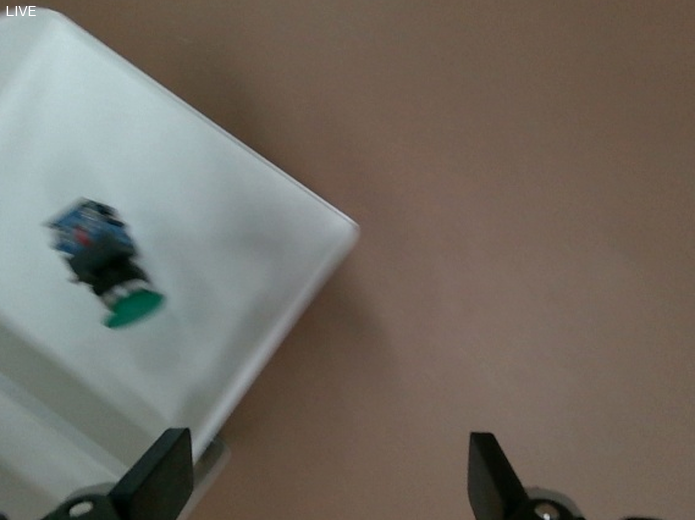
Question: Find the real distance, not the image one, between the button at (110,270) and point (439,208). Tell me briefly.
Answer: My estimate is 9.6 inches.

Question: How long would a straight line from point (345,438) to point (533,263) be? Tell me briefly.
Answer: They're about 8.4 inches apart.

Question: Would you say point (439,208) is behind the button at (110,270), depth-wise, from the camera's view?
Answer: yes

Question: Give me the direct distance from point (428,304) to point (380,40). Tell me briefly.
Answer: Straight line: 8.7 inches.

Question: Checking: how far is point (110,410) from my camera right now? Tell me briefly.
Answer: 13.0 inches or so.

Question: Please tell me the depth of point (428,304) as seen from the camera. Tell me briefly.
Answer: Roughly 15.3 inches from the viewpoint.

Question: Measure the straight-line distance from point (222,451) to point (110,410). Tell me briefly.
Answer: Estimated: 4.2 inches.

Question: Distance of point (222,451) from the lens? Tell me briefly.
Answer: It's 15.7 inches away.

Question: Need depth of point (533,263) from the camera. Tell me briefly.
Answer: It's about 15.0 inches away.

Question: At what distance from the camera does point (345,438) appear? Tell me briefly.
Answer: 15.5 inches or so.

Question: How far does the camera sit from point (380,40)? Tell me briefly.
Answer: Approximately 15.4 inches.

